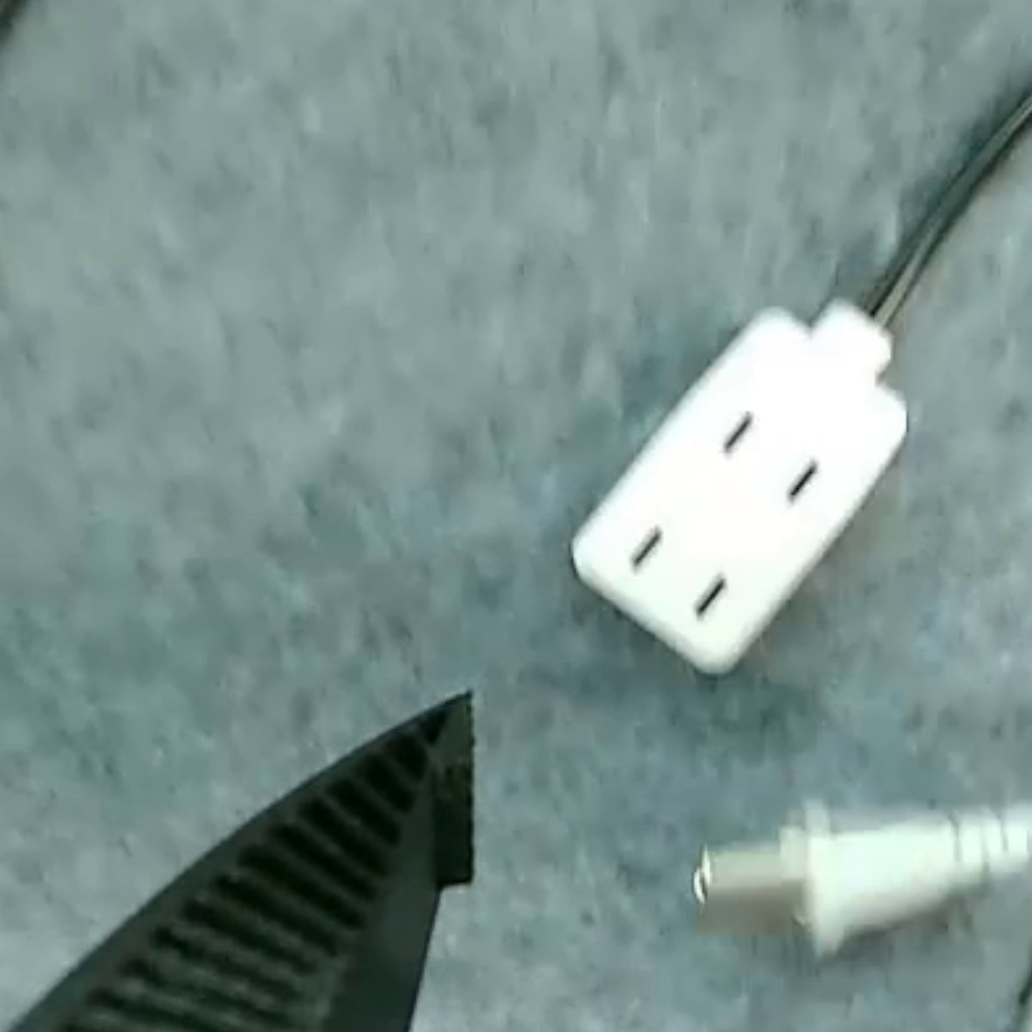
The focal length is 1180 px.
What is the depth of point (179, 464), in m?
0.200
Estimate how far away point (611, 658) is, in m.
0.196
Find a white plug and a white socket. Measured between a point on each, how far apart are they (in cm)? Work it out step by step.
White plug: pixel (873, 873), depth: about 17.8 cm
White socket: pixel (742, 522), depth: about 17.3 cm
Offset across the image: about 5.6 cm
Depth offset = 17.8 - 17.3 = 0.5 cm
Straight-line distance = sqrt(offset across the image^2 + depth offset^2) = sqrt(5.6^2 + 0.5^2) = 5.6 cm
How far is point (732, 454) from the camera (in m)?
0.172
